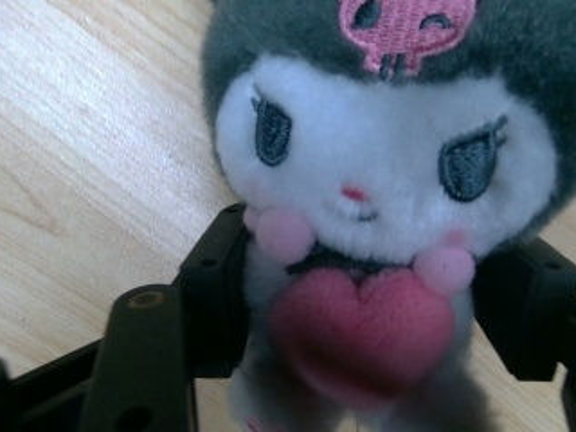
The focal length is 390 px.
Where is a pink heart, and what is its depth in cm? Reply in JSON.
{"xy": [360, 337], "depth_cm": 7.0}
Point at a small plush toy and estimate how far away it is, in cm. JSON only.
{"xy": [411, 121], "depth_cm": 6.5}
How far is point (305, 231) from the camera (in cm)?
7.2
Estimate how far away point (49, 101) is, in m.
0.10
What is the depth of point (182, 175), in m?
0.10
